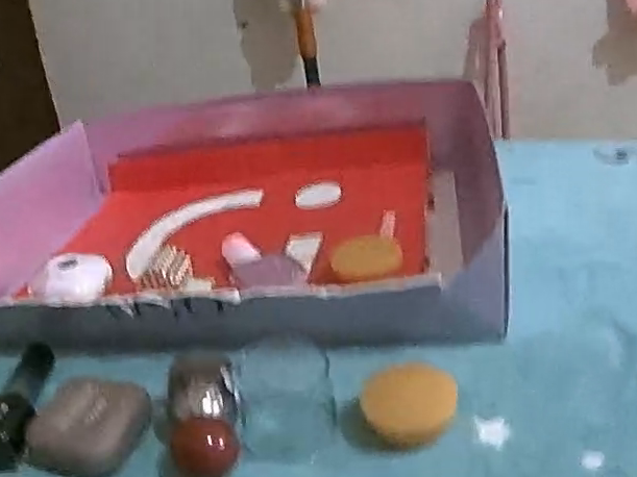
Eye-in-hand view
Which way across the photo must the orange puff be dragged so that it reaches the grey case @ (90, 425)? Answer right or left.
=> left
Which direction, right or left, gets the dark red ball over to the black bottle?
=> left
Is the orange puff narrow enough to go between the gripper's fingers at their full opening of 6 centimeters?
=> yes
